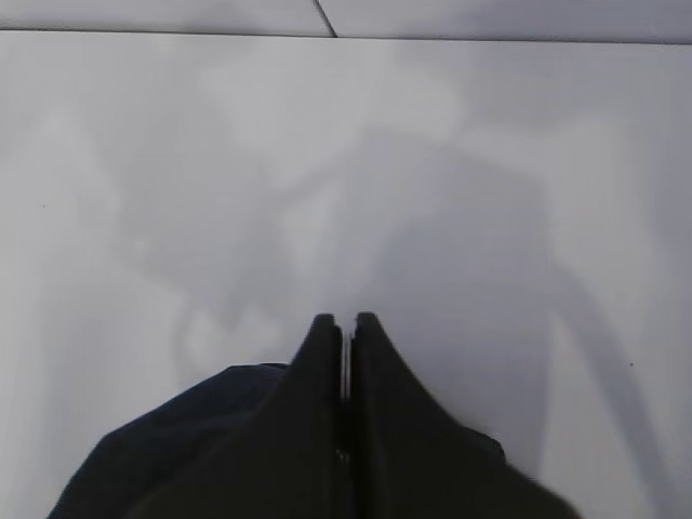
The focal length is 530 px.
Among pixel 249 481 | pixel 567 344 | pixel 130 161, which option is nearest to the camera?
pixel 249 481

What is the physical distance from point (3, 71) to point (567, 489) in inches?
20.98

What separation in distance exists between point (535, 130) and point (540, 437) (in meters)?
0.166

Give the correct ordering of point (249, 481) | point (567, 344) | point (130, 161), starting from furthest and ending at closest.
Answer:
point (130, 161) → point (567, 344) → point (249, 481)

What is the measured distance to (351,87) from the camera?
0.353 metres

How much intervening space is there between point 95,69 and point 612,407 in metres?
0.437

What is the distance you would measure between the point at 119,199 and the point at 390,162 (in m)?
0.206

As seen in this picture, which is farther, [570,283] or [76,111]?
[76,111]

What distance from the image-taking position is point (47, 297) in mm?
387

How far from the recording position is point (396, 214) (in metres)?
0.320

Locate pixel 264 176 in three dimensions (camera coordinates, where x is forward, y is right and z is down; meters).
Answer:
(0.358, -0.057, -0.043)

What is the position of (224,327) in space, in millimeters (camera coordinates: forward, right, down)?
(340, -79, 56)

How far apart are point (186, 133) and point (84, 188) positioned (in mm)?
92

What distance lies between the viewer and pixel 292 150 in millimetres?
355

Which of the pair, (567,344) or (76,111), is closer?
(567,344)

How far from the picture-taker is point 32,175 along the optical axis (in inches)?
16.77

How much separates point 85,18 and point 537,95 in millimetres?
363

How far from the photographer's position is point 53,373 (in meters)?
0.366

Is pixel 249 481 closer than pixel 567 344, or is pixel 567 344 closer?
pixel 249 481

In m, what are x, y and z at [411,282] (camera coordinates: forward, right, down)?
(0.307, 0.036, 0.025)

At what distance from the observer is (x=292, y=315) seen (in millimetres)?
327

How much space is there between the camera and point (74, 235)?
1.301 ft

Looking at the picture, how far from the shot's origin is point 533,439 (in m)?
0.266
